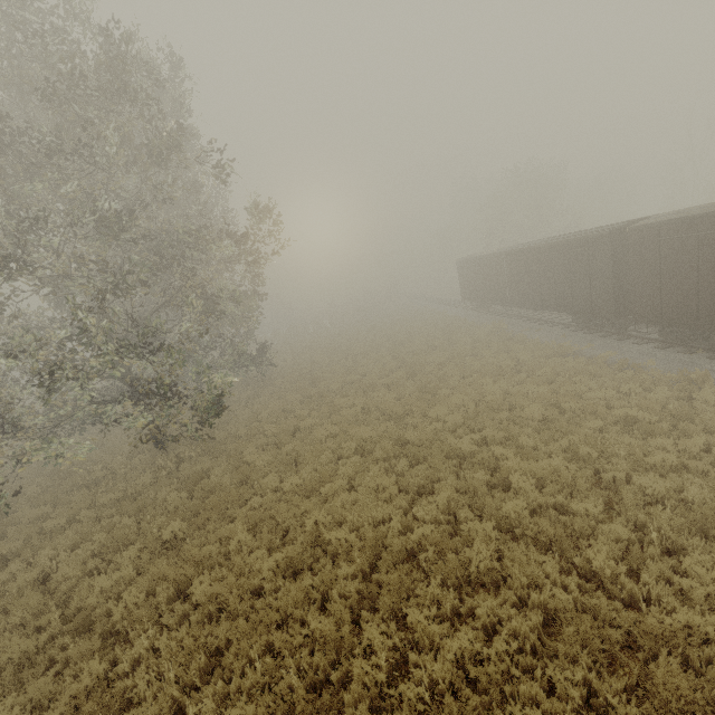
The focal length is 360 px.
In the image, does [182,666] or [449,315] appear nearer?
[182,666]

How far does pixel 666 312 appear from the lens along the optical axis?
1276 centimetres

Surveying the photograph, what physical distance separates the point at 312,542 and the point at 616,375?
12158mm

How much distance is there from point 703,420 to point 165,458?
17095 mm

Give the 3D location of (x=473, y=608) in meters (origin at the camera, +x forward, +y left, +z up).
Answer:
(5.98, -1.94, -4.20)

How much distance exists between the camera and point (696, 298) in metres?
11.5

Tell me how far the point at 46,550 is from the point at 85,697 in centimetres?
555

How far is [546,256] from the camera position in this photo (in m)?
19.0

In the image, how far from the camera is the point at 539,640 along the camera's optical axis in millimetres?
5367

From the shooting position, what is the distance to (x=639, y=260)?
1339 centimetres

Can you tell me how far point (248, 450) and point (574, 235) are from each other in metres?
17.6

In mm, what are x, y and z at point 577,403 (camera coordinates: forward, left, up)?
(11289, -6932, -1464)

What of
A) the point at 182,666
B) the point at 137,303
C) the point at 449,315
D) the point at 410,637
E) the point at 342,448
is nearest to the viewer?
the point at 410,637

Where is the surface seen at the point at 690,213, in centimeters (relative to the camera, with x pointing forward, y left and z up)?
(1133, -1057, 455)

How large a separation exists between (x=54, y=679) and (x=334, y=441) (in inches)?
323

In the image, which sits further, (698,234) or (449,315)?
(449,315)

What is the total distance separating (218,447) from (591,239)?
58.8 ft

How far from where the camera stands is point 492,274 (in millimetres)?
25812

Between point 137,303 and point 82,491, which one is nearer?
point 82,491

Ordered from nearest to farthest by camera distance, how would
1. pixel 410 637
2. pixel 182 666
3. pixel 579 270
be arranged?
pixel 410 637, pixel 182 666, pixel 579 270

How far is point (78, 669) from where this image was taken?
245 inches

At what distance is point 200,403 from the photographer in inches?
492
